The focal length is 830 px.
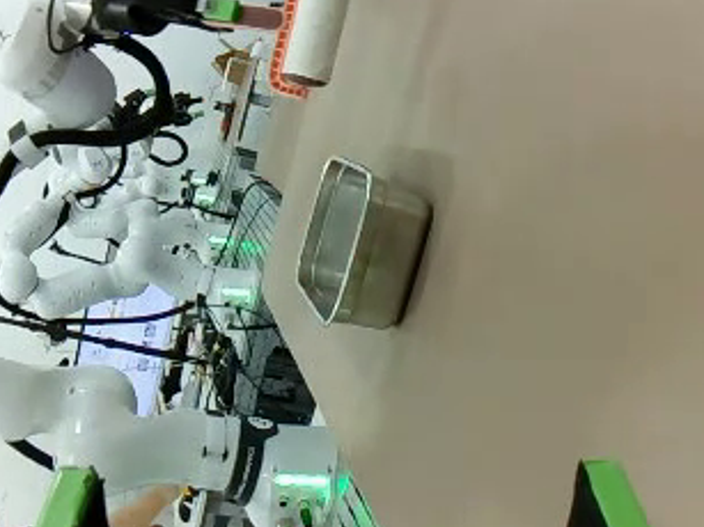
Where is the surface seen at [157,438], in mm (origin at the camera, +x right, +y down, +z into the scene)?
(-264, 237, 1083)

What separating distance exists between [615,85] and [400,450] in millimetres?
306

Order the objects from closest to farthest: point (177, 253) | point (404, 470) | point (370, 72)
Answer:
point (404, 470)
point (370, 72)
point (177, 253)

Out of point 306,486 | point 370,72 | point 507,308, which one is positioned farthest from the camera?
point 306,486

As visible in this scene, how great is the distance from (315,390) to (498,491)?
41.6 cm

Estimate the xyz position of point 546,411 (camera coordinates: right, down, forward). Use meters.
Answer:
(0.101, 0.077, 0.418)

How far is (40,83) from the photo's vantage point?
2.838 ft

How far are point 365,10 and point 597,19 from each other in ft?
2.062

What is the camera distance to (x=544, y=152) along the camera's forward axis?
1.602 ft

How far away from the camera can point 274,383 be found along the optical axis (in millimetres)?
2263

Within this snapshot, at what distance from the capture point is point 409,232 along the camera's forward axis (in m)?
0.632

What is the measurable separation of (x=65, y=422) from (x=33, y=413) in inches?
1.81

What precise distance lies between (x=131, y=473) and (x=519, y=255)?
76.2 centimetres

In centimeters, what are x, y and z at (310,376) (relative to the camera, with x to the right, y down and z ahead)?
(-4.4, 12.1, 88.1)

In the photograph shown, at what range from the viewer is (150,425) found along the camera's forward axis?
1.090 meters

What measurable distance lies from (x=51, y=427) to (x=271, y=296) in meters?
0.362

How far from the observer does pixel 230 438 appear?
1116mm

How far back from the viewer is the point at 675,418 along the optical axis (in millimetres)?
319

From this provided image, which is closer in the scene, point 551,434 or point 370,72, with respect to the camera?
point 551,434

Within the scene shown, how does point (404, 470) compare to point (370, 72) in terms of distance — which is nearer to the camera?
point (404, 470)

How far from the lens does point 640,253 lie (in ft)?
1.223

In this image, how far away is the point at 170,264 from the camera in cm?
227.0

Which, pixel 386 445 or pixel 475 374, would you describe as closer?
pixel 475 374
